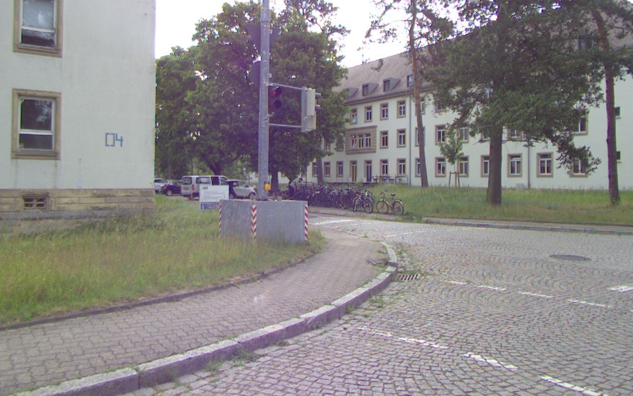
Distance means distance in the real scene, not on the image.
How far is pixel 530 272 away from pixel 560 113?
13562mm

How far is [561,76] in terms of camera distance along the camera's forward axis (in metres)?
21.8

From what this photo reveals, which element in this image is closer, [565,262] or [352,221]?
[565,262]

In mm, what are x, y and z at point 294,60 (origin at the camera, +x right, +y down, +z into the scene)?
(-1376, -7943, 29947)

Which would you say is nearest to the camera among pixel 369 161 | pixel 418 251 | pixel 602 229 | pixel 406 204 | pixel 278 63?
pixel 418 251

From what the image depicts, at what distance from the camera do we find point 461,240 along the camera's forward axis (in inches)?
522

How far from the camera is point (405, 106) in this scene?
62076 millimetres

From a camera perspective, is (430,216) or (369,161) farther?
(369,161)

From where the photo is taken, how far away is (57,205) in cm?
1653

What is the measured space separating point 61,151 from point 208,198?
5.89m

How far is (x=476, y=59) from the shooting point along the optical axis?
70.6 ft

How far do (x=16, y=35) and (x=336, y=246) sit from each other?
13093 mm

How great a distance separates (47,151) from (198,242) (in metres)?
11.2

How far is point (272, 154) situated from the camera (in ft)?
106

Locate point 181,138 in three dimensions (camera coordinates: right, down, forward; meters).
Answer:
(-14.44, -6.09, 52.10)

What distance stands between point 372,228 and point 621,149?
3628cm

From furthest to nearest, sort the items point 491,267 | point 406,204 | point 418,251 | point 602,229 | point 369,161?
point 369,161 → point 406,204 → point 602,229 → point 418,251 → point 491,267

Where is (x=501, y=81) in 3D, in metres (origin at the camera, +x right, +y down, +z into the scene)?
(8.30, -5.09, 23.51)

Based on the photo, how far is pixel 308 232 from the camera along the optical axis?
12279 millimetres

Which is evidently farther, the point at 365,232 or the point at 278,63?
the point at 278,63

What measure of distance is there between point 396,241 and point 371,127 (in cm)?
5458

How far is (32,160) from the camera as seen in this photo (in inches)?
630

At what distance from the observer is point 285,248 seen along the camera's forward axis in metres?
9.50
